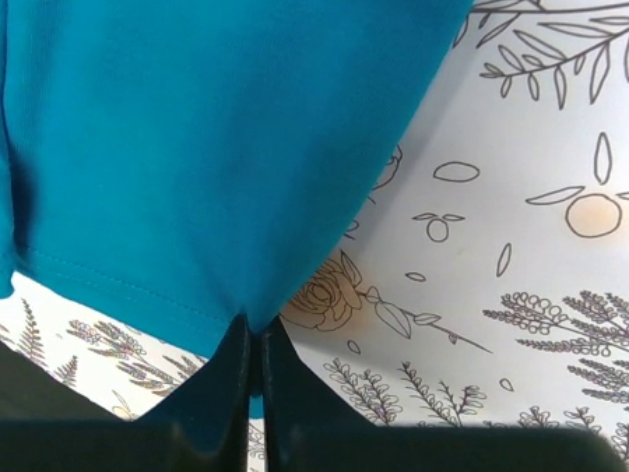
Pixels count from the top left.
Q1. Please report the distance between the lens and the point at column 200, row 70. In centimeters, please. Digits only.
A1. 11.1

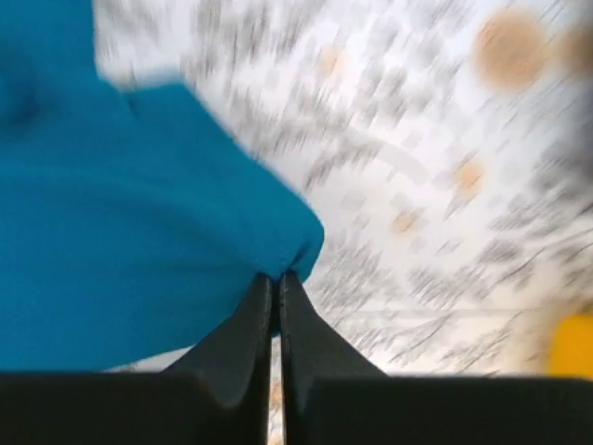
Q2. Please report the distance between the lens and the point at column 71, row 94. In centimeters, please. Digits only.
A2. 24.1

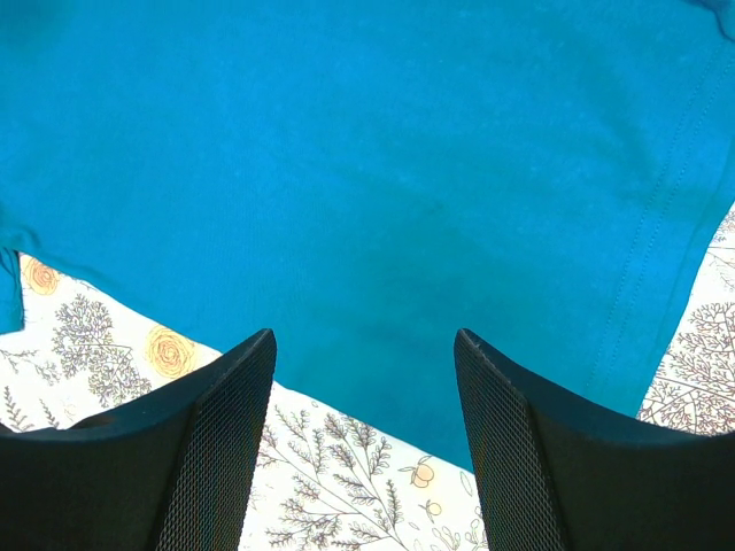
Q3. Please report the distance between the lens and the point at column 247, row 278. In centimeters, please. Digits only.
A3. 25.0

